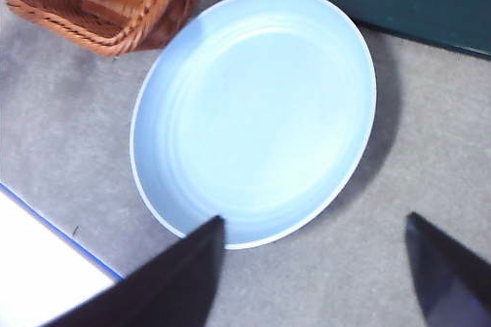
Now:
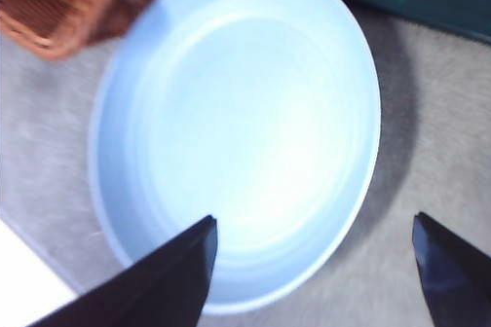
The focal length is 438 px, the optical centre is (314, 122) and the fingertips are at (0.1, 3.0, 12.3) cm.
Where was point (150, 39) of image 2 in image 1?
[187, 49]
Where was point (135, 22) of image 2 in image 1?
[174, 38]
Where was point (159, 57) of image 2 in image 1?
[192, 64]
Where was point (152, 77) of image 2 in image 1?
[186, 79]
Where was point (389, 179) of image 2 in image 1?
[379, 148]
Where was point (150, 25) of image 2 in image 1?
[188, 38]
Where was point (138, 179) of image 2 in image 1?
[169, 160]
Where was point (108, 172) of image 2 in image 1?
[144, 152]
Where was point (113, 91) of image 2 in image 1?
[152, 89]
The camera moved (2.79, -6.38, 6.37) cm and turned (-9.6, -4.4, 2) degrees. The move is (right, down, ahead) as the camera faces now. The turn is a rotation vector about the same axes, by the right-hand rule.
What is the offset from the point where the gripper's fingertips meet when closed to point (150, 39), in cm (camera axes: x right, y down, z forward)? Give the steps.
Same point in image 1: (187, 49)
Lens distortion: small
With the camera's turn undone = (187, 49) rotated by (9.6, 4.4, -2) degrees = (214, -23)
Parallax in x = 214 - 150 = 64 px
Pixels from centre = 214 - 314 = -100 px
Depth = (focal length · move right - pixels from centre · move ahead) / parallax = (438 · 2.79 - (-100) · 6.37) / 64 = (1222.02 - (-637)) / 64 = 1859.02 / 64 = 29.0 cm
Right of the camera = (x - centre x) · depth / focal length = (150 - 314) · 29.0 / 438 = -10.9 cm
Down from the camera = (y - centre y) · depth / focal length = (39 - 122) · 29.0 / 438 = -5.5 cm
From the fingertips = (right, down, depth) - fingertips = (-10.9, -5.5, 29.0) - (0.1, 3.0, 12.3) = (-11.0, -8.5, 16.7) cm
Between the fingers? no
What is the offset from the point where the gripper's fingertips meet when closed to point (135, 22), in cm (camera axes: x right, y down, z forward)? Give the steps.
Same point in image 1: (174, 38)
Lens distortion: small
With the camera's turn undone = (174, 38) rotated by (9.6, 4.4, -2) degrees = (201, -34)
Parallax in x = 201 - 135 = 66 px
Pixels from centre = 201 - 314 = -113 px
Depth = (focal length · move right - pixels from centre · move ahead) / parallax = (438 · 2.79 - (-113) · 6.37) / 66 = (1222.02 - (-719.81)) / 66 = 1941.83 / 66 = 29.4 cm
Right of the camera ≈ -11.9 cm
Down from the camera ≈ -6.6 cm
From the fingertips = (right, down, depth) - fingertips = (-11.9, -6.6, 29.4) - (0.1, 3.0, 12.3) = (-12.0, -9.6, 17.1) cm
Between the fingers? no
